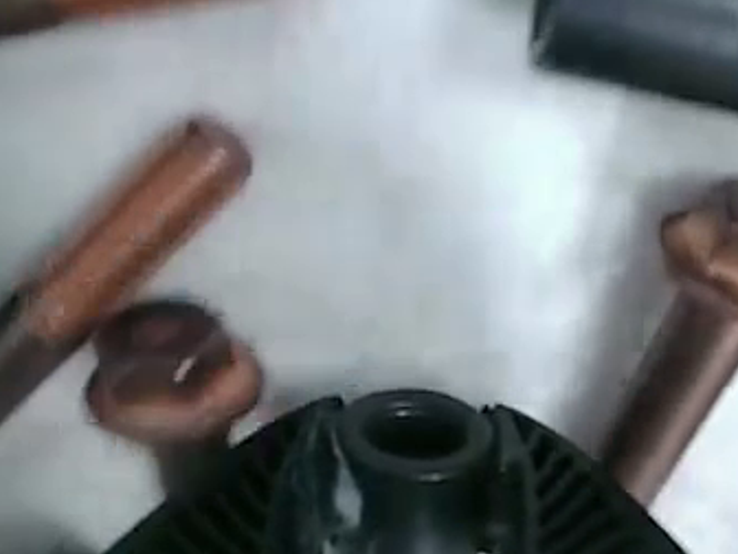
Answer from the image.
Q1. Estimate the distance from the camera to pixel 170,379. Report lengths in inches.
A1. 5

Q2. between pixel 576,117 and pixel 113,515 which is further from camera
A2. pixel 113,515

Q3. At what distance from the camera does pixel 264,513 appear (inches)?
A3. 4

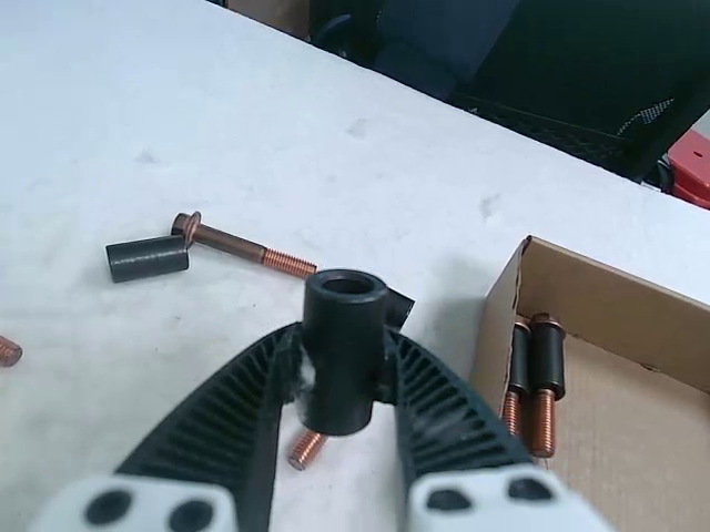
Q4. Estimate the distance from the camera to pixel 108,50. Report lengths in inches.
A4. 15

Q5. between pixel 356,207 and pixel 519,379 which is further from camera
A5. pixel 356,207

Q6. At what distance from the camera does the upright black sleeve seen at 345,316 appear (inches)?
A6. 5

